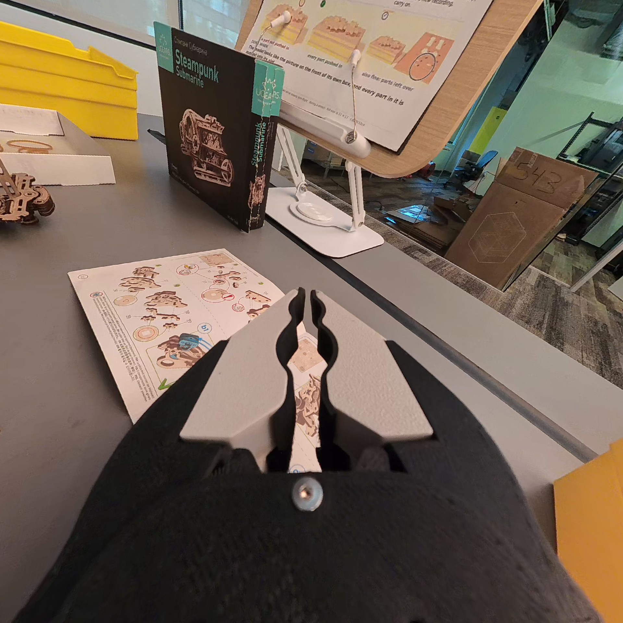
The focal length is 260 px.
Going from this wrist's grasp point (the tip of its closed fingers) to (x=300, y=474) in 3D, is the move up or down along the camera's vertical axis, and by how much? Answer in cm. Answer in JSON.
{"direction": "down", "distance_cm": 4.6}

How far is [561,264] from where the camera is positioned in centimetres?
349.4

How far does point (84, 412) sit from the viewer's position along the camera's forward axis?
0.148 metres

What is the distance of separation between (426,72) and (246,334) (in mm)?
296

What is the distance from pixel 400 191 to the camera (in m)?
4.110

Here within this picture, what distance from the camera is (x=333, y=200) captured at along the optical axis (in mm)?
2873

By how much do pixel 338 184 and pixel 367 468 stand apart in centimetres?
375.4

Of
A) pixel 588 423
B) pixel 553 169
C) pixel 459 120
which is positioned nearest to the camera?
pixel 459 120

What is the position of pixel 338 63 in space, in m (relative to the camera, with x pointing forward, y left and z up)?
(0.282, -0.029, 0.268)

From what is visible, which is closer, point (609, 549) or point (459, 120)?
point (609, 549)

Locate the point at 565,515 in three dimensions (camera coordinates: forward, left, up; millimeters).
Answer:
(169, -165, -132)

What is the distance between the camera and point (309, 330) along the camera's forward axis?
0.246 metres

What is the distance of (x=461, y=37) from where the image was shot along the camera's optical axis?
0.733 ft

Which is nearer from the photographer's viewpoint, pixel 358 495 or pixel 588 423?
pixel 358 495

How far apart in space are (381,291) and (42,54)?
0.554 m

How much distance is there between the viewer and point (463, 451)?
6.1 centimetres

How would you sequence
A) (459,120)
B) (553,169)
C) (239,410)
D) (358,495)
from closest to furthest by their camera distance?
(358,495) → (239,410) → (459,120) → (553,169)

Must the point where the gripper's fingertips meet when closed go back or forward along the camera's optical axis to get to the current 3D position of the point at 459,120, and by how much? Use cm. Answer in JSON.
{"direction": "forward", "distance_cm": 7.8}

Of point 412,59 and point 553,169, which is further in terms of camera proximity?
point 553,169

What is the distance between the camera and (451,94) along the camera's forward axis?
0.230m

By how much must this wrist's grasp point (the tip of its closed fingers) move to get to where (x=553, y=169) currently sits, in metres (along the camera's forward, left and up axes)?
(1.671, -1.687, 0.975)

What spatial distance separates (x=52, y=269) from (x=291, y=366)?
0.704 feet

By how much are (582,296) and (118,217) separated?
13.037 feet

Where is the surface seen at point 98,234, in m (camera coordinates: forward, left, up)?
(0.265, 0.216, 0.078)

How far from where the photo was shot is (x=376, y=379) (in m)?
0.079

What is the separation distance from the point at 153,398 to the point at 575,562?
0.260 m

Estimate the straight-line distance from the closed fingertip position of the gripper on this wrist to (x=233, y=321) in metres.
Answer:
0.084
